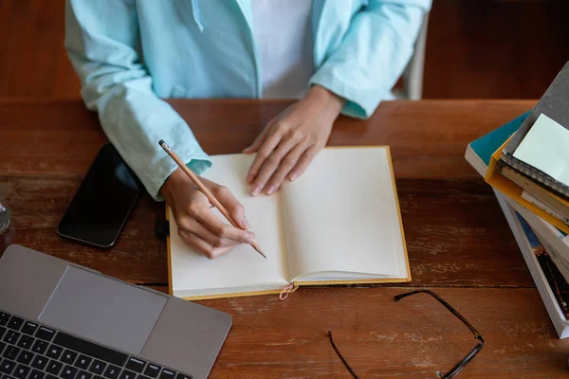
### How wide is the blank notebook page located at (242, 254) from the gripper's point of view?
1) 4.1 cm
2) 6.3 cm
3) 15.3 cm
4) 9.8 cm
3

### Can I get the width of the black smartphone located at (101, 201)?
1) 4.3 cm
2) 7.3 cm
2

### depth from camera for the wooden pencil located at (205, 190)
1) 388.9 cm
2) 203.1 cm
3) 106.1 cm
3

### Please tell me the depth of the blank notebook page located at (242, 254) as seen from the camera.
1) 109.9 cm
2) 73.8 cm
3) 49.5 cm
1

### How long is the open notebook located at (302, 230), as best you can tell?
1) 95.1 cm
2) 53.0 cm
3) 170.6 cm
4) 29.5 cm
4

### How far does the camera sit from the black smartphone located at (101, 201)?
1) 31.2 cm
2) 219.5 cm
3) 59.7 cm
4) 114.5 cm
4

